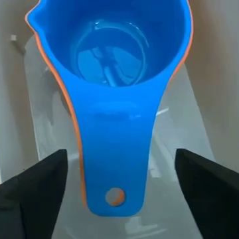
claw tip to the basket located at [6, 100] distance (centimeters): 7
